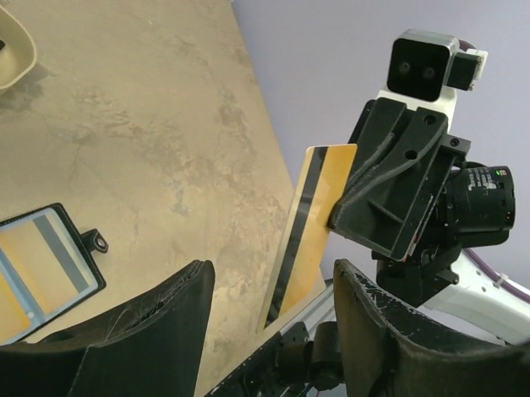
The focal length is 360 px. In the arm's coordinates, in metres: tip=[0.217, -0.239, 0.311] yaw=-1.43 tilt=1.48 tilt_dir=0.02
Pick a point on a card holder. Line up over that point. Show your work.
Card holder: pixel (13, 272)
Going straight down, the gripper lands at: (272, 267)
Gap right in the picture ~ -0.006 m
Gap up in the picture ~ 0.067 m
Picture right, in the arm's axes = (cos(yaw), sin(yaw)) = (cos(-1.43), sin(-1.43)) = (0.140, -0.990)
Picture up, in the arm's axes = (-sin(yaw), cos(yaw)) = (0.990, 0.140)
Move = gap right * picture right + gap up * picture up = -0.006 * (0.140, -0.990) + 0.067 * (0.990, 0.140) = (0.065, 0.015) m
Goal = tip + move = (0.217, -0.239) + (0.065, 0.015) = (0.282, -0.224) m
Distance to move = sqrt(0.065**2 + 0.015**2) = 0.067 m
Lined up already (within 0.02 m)? 0.067 >= 0.02, so no
